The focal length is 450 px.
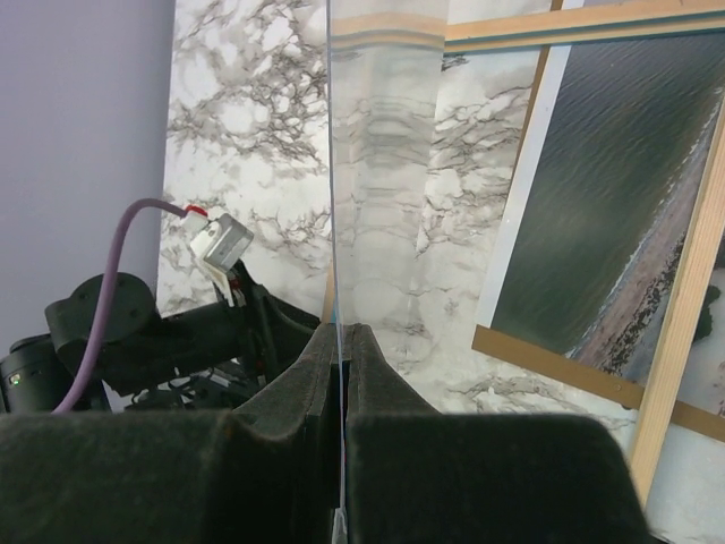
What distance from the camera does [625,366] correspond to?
336 millimetres

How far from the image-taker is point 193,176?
0.703 meters

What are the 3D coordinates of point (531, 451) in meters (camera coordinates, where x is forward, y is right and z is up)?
(0.032, 0.012, -0.013)

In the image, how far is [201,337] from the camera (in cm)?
39.2

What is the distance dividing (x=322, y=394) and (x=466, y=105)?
394 mm

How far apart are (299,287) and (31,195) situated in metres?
0.454

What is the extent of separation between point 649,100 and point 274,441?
38.8cm

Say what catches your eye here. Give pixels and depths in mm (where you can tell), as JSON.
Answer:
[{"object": "brown backing board", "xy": [544, 358], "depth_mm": 373}, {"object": "clear pane", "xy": [378, 171]}]

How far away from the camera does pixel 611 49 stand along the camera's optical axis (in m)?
0.341

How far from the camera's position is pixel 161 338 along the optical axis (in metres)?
0.372

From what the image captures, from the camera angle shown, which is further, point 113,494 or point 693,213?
point 693,213

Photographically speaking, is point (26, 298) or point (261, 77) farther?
point (26, 298)

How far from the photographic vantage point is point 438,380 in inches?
17.33

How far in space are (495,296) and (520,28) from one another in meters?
0.235

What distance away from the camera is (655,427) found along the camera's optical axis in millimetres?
322

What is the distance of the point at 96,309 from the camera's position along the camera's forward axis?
31.7cm

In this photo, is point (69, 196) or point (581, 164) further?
point (69, 196)

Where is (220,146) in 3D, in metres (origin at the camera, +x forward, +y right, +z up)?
(0.658, -0.215, 0.189)
